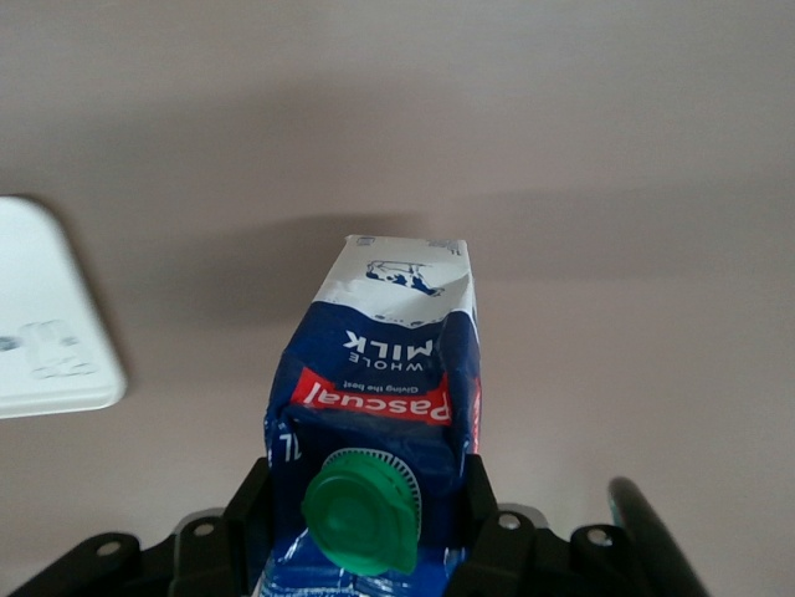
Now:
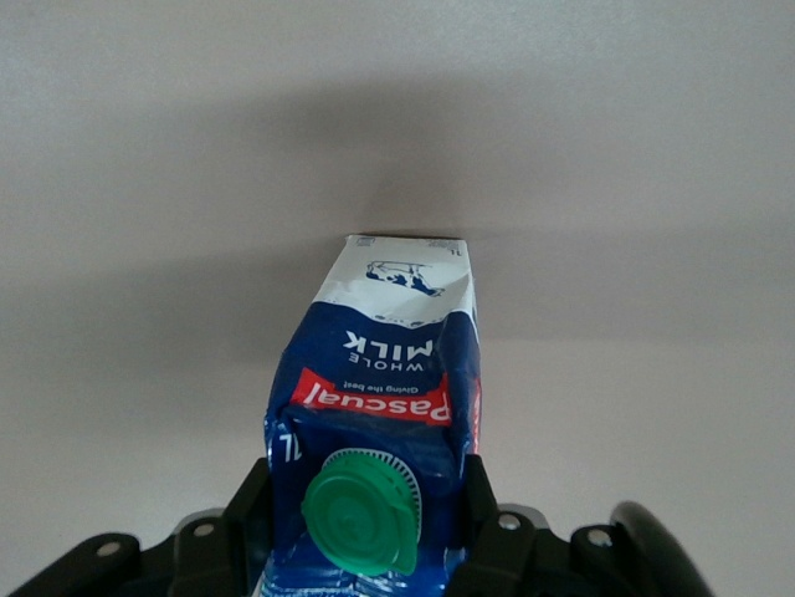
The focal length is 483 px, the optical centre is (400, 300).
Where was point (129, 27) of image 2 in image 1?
[402, 23]
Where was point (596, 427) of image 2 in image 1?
[701, 339]
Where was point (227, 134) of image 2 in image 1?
[462, 107]
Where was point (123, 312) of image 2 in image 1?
hidden
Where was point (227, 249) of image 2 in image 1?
[442, 200]
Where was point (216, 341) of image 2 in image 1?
hidden
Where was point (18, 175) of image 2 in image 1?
[277, 140]
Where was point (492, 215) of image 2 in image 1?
[651, 171]
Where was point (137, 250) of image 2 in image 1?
[364, 202]
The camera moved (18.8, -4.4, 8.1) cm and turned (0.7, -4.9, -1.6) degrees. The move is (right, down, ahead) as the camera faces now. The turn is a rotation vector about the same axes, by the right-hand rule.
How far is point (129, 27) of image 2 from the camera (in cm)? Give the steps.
Same point in image 1: (402, 23)
Lens distortion: small
Without the rotation = (402, 23) rotated by (-0.7, 4.9, 1.6) degrees = (451, 30)
Disparity in x = 451 - 129 = 322 px
Pixels from centre = 451 - 400 = 51 px
Depth = (focal length * move right - pixels from centre * move ahead) / disparity = (483 * 18.8 - 51 * 8.1) / 322 = (9080.4 - 413.1) / 322 = 8667.3 / 322 = 26.9 cm
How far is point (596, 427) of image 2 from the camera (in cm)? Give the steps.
Same point in image 1: (701, 339)
Lens distortion: small
Without the rotation = (701, 339) rotated by (-0.7, 4.9, 1.6) degrees = (761, 357)
Disparity in x = 761 - 596 = 165 px
Pixels from centre = 761 - 400 = 361 px
Depth = (focal length * move right - pixels from centre * move ahead) / disparity = (483 * 18.8 - 361 * 8.1) / 165 = (9080.4 - 2924.1) / 165 = 6156.3 / 165 = 37.3 cm
